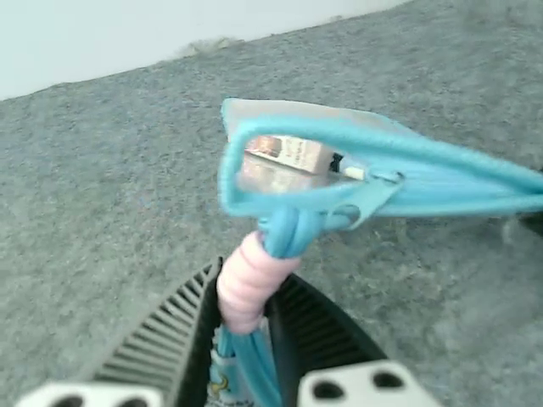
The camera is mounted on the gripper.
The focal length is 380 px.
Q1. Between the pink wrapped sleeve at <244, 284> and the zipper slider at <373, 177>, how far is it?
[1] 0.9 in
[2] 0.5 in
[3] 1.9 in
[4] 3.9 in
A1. 3

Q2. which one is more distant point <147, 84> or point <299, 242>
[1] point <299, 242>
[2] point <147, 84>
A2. 2

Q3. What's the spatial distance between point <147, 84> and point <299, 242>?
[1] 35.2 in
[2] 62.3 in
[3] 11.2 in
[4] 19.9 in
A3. 3

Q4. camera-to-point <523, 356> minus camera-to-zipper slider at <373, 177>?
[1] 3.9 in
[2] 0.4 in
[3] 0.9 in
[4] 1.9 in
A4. 4

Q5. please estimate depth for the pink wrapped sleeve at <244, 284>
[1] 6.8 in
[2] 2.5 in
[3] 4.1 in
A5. 3

